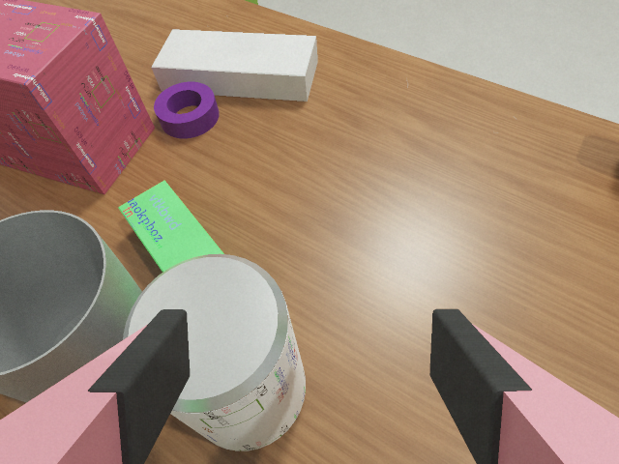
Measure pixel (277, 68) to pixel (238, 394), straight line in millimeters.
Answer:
319 millimetres
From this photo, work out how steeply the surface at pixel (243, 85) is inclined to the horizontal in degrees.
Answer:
90 degrees
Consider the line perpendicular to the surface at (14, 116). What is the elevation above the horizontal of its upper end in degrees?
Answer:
0 degrees
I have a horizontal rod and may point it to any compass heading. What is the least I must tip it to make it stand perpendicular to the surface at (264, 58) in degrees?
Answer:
90 degrees
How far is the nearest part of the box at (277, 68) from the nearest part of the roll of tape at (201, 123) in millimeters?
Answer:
4 millimetres
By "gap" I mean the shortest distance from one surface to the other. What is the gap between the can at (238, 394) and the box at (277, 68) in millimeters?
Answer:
231 millimetres
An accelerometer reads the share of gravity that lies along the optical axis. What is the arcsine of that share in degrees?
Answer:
56 degrees
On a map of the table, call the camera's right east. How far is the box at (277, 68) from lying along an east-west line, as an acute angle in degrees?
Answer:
10 degrees
